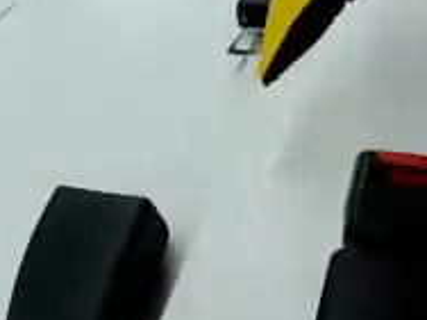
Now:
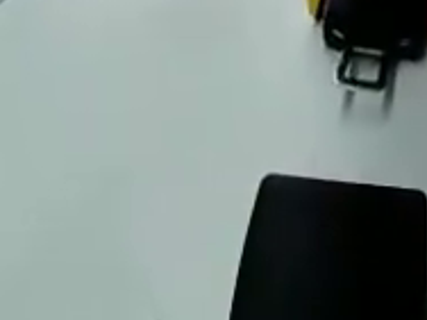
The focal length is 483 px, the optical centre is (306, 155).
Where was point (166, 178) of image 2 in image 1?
[53, 168]
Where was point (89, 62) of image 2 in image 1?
[33, 81]
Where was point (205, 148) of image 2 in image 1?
[83, 149]
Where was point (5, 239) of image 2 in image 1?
out of view
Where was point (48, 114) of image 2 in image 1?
out of view
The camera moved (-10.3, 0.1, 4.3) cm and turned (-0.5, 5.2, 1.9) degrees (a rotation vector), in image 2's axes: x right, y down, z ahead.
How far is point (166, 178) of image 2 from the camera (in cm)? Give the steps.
Match in image 1: (53, 168)
Lens distortion: too large to triangulate
Depth ≈ 17.7 cm
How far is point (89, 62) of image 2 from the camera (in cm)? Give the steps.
Match in image 1: (33, 81)
Lens distortion: too large to triangulate
Depth ≈ 23.2 cm
